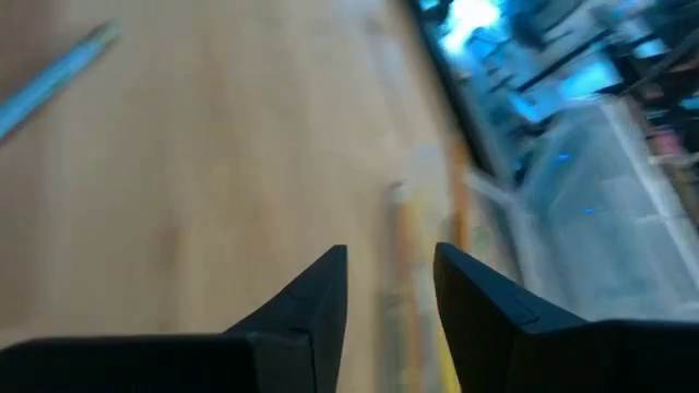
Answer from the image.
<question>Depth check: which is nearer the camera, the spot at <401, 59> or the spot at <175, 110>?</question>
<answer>The spot at <175, 110></answer>
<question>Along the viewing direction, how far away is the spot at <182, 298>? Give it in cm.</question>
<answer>14.2cm</answer>
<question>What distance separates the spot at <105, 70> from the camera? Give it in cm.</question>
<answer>16.4cm</answer>
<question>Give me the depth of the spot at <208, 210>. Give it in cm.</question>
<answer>16.6cm</answer>
